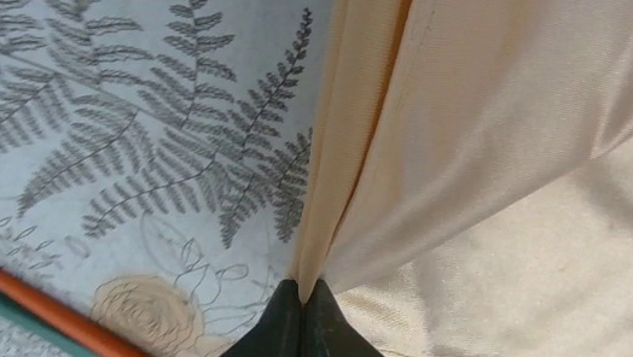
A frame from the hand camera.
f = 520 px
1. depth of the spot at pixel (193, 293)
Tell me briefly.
Roughly 7.1 inches.
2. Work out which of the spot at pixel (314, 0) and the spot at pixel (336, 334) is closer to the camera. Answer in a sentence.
The spot at pixel (336, 334) is closer.
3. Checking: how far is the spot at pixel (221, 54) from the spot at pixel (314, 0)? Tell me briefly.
Straight line: 1.1 inches.
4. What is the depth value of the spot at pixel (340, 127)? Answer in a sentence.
It's roughly 5.9 inches from the lens.
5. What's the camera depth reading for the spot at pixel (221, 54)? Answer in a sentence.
It's 5.7 inches away.
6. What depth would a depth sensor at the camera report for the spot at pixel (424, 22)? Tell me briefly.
5.6 inches from the camera.
